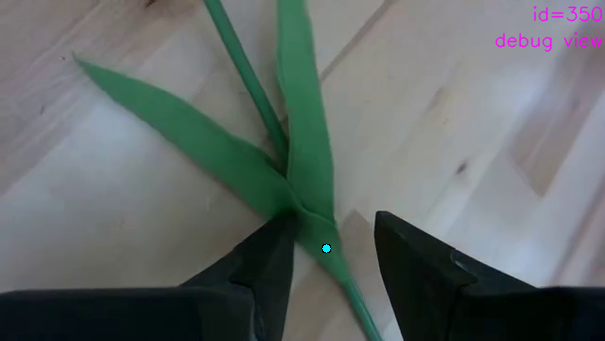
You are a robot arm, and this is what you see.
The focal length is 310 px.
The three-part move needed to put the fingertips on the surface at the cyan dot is 3 millimetres left, 6 millimetres down and 5 millimetres back.
